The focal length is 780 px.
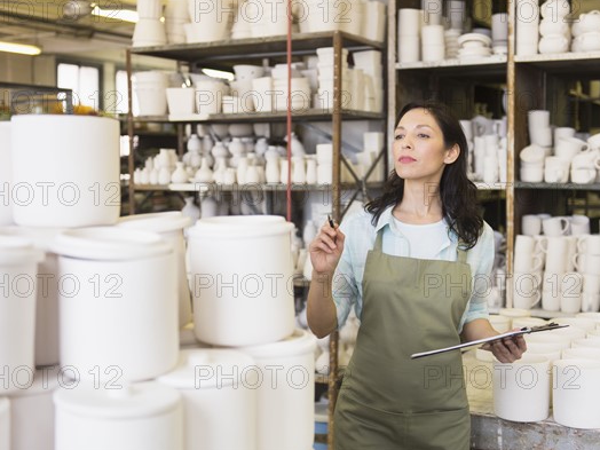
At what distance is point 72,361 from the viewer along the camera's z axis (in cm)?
132

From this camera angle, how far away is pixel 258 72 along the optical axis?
4.37 metres

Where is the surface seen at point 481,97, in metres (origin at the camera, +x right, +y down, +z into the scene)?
(1.18, -0.83, 5.09)

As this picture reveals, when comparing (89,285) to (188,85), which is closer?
(89,285)

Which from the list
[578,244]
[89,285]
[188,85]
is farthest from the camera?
[188,85]

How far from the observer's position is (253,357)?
4.95ft

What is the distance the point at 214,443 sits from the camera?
134 cm

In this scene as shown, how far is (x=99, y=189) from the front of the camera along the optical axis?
1.49 m

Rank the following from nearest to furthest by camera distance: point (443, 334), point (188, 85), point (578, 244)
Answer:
point (443, 334) → point (578, 244) → point (188, 85)

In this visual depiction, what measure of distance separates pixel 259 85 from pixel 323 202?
782 mm

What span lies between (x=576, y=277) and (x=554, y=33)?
3.80 feet

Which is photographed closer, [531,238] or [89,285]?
[89,285]

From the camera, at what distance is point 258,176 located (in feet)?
13.9

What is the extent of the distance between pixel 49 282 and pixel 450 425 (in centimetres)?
124

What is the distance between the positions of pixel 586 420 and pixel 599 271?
1758 mm

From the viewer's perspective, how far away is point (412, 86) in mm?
4264

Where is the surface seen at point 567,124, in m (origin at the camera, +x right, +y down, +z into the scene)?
(1.60, -0.60, 4.66)

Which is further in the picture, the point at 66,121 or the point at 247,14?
the point at 247,14

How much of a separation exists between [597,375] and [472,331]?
14.7 inches

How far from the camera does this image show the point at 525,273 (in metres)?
3.79

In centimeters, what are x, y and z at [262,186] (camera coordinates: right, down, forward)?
(-20, -21, 420)

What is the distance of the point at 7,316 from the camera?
1.25m

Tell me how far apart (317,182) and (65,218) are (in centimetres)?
266
